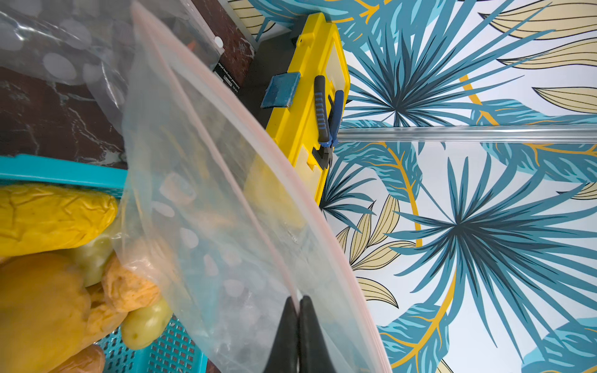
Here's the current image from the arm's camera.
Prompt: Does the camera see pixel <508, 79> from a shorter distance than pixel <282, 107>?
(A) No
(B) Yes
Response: (A) No

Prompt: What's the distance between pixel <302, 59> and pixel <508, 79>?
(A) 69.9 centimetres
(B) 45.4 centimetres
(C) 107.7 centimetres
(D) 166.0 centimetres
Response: (B) 45.4 centimetres

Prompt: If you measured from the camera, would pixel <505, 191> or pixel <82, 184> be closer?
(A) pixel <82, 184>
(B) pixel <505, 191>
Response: (A) pixel <82, 184>

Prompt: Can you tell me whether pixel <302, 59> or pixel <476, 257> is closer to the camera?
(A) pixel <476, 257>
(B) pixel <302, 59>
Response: (B) pixel <302, 59>

